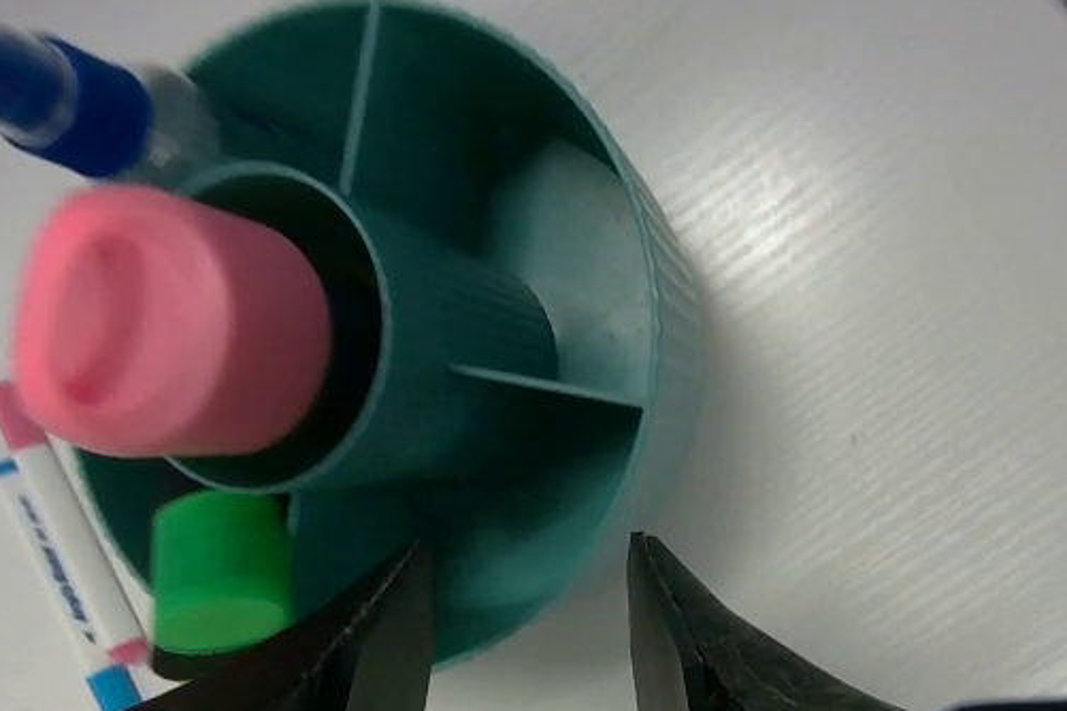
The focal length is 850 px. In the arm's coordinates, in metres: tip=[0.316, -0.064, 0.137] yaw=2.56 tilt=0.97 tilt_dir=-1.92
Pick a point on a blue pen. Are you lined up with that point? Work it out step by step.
Blue pen: pixel (45, 90)
Going straight down, the gripper lands at: (661, 527)
Gap right in the picture: about -0.077 m
Gap up in the picture: about 0.083 m
Picture right, in the arm's axes = (cos(yaw), sin(yaw)) = (cos(2.56), sin(2.56)) = (-0.836, 0.549)
Picture up, in the arm's axes = (-sin(yaw), cos(yaw)) = (-0.549, -0.836)
Move = gap right * picture right + gap up * picture up = -0.077 * (-0.836, 0.549) + 0.083 * (-0.549, -0.836) = (0.019, -0.112) m
Target = tip + move = (0.316, -0.064) + (0.019, -0.112) = (0.335, -0.176) m
Length of the move = sqrt(0.019^2 + (-0.112)^2) = 0.114 m
Lined up (within 0.02 m)? 0.114 >= 0.02, so no
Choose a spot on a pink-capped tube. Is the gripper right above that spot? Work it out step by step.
Pink-capped tube: pixel (162, 324)
Going straight down, the gripper lands at: (661, 527)
Gap right in the picture: about -0.044 m
Gap up in the picture: about 0.037 m
Picture right, in the arm's axes = (cos(yaw), sin(yaw)) = (cos(2.56), sin(2.56)) = (-0.836, 0.549)
Picture up, in the arm's axes = (-sin(yaw), cos(yaw)) = (-0.549, -0.836)
Move = gap right * picture right + gap up * picture up = -0.044 * (-0.836, 0.549) + 0.037 * (-0.549, -0.836) = (0.016, -0.055) m
Target = tip + move = (0.316, -0.064) + (0.016, -0.055) = (0.332, -0.119) m
Length of the move = sqrt(0.016^2 + (-0.055)^2) = 0.057 m
Lined up (within 0.02 m)? 0.057 >= 0.02, so no
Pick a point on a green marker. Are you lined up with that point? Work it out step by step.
Green marker: pixel (220, 567)
Going straight down, the gripper lands at: (661, 527)
Gap right in the picture: about -0.067 m
Gap up in the picture: about -0.003 m
Picture right, in the arm's axes = (cos(yaw), sin(yaw)) = (cos(2.56), sin(2.56)) = (-0.836, 0.549)
Picture up, in the arm's axes = (-sin(yaw), cos(yaw)) = (-0.549, -0.836)
Move = gap right * picture right + gap up * picture up = -0.067 * (-0.836, 0.549) + (-0.003) * (-0.549, -0.836) = (0.058, -0.034) m
Target = tip + move = (0.316, -0.064) + (0.058, -0.034) = (0.374, -0.098) m
Length of the move = sqrt(0.058^2 + (-0.034)^2) = 0.067 m
Lined up (within 0.02 m)? 0.067 >= 0.02, so no
